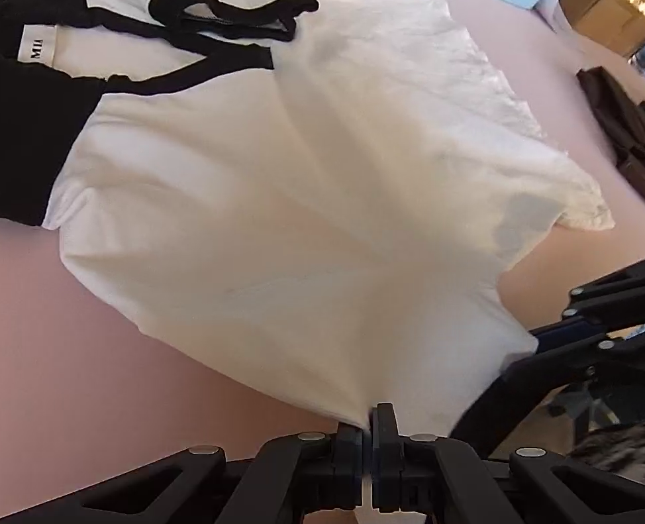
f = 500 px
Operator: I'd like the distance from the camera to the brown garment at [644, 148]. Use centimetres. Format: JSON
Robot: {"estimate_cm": 51.9}
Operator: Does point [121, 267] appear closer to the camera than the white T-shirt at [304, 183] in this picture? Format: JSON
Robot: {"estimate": true}
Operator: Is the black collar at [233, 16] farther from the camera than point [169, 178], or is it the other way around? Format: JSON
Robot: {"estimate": "black collar at [233, 16]"}
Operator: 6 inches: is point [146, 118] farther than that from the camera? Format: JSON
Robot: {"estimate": true}
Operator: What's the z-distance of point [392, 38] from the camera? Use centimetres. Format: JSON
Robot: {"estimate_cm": 40.5}
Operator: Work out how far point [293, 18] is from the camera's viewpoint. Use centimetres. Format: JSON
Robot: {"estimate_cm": 33.6}
